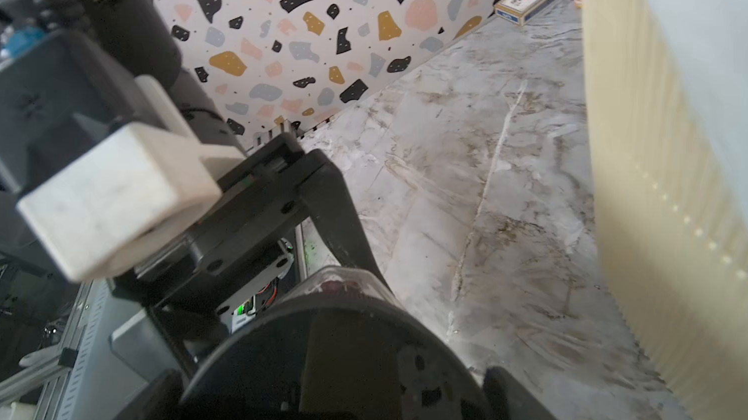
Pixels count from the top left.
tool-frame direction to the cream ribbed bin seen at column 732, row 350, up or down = down
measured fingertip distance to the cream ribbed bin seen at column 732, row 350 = 17.0 centimetres
